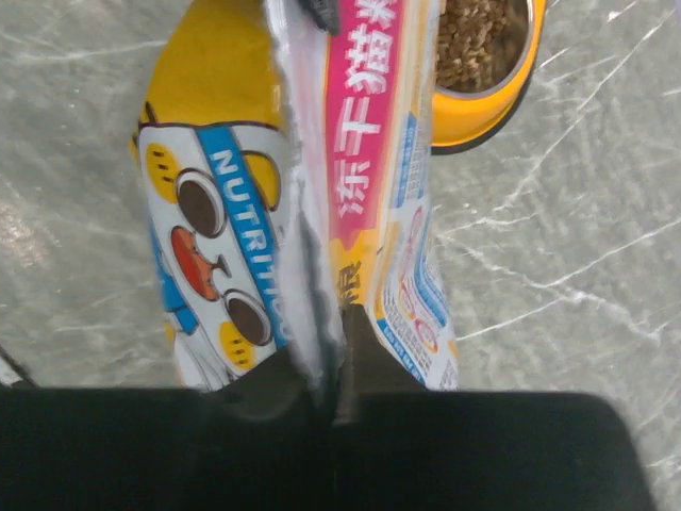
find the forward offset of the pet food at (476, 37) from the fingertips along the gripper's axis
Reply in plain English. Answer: The approach depth from the fingertips to the pet food at (476, 37) is about 30.7 centimeters.
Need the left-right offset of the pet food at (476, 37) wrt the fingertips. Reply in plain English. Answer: With respect to the gripper tips, the lateral displacement of the pet food at (476, 37) is 10.3 centimeters to the right.
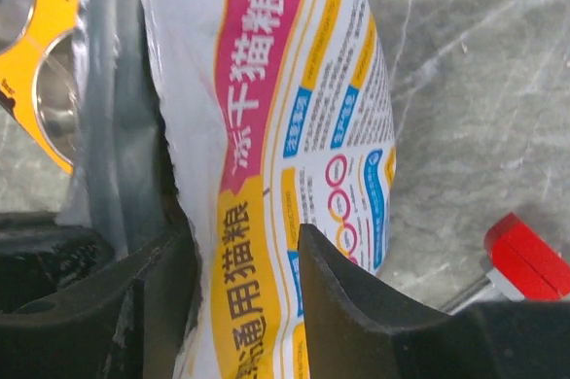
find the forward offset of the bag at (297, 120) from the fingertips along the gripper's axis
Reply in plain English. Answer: The approach depth from the fingertips to the bag at (297, 120) is about 5.9 centimeters.
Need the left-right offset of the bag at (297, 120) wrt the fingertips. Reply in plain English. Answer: With respect to the gripper tips, the lateral displacement of the bag at (297, 120) is 2.2 centimeters to the right.
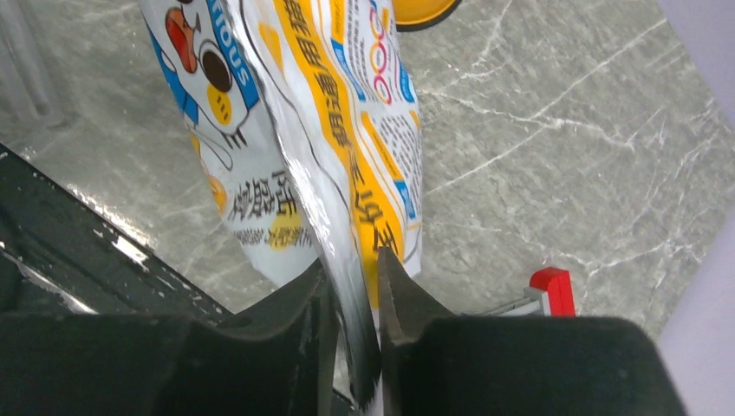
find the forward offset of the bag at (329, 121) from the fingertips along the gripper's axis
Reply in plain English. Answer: The approach depth from the fingertips to the bag at (329, 121) is about 3.5 centimeters.
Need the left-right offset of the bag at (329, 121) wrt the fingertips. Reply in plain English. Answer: With respect to the gripper tips, the lateral displacement of the bag at (329, 121) is 1.1 centimeters to the left.
